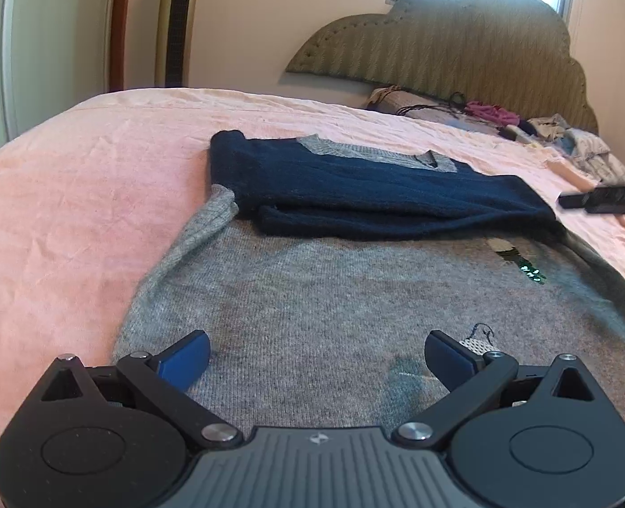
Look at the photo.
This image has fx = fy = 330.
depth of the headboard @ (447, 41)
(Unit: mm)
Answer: 1178
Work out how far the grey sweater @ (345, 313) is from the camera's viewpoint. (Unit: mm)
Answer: 170
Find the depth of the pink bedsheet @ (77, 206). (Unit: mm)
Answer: 208
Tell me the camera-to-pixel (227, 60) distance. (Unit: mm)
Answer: 1155
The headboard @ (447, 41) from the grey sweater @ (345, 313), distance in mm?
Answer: 1517
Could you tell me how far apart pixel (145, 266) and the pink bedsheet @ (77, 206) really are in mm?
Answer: 101
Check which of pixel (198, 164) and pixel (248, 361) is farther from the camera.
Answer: pixel (198, 164)
